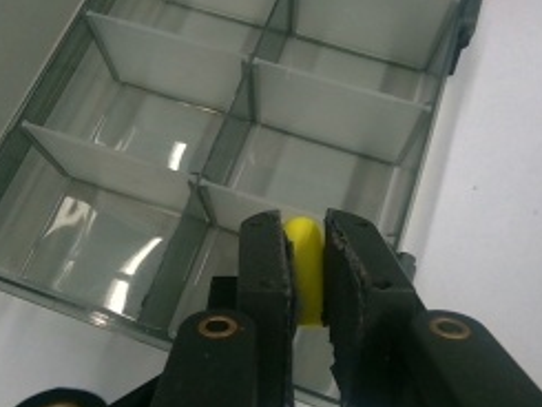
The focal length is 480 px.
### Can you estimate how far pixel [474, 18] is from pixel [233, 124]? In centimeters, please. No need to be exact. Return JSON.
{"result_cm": 10}

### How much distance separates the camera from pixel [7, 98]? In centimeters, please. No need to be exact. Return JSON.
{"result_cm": 21}

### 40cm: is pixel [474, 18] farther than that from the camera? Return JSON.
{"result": false}

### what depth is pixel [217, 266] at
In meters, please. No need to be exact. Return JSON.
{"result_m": 0.18}

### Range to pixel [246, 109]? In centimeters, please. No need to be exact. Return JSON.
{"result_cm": 19}

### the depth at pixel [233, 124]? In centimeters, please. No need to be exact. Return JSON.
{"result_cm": 17}

